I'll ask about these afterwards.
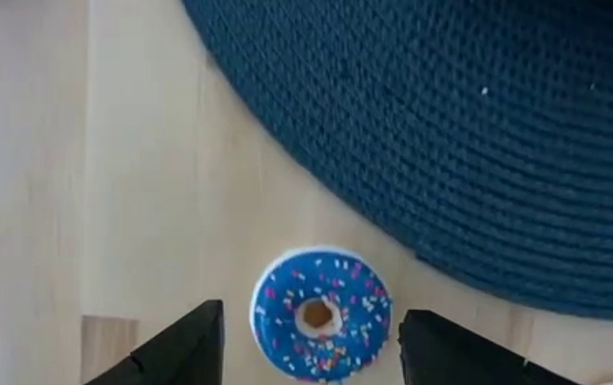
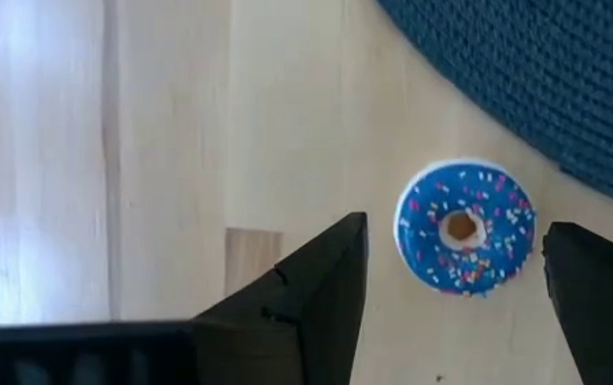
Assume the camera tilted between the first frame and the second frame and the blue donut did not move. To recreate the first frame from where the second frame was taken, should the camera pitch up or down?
Up

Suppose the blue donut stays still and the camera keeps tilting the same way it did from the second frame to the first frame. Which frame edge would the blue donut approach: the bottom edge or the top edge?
The bottom edge

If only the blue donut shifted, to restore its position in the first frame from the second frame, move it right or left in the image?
Left

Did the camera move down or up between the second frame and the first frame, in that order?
Up

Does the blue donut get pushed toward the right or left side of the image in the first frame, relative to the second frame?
Left

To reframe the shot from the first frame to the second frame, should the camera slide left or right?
Left

